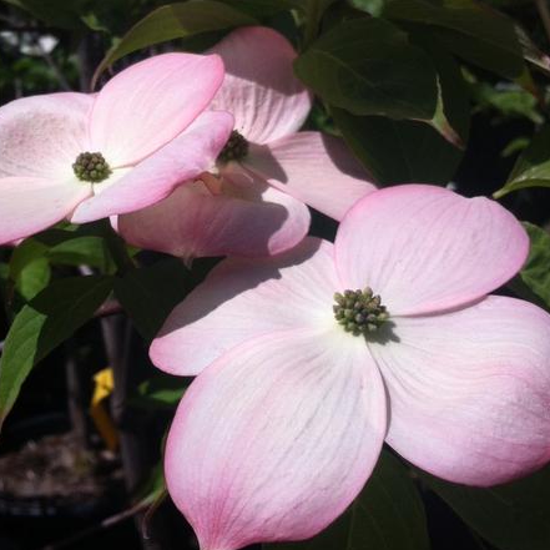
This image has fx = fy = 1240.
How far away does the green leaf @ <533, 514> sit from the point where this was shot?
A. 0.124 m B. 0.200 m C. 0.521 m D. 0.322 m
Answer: D
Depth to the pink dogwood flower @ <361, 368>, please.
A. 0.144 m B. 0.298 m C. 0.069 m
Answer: B
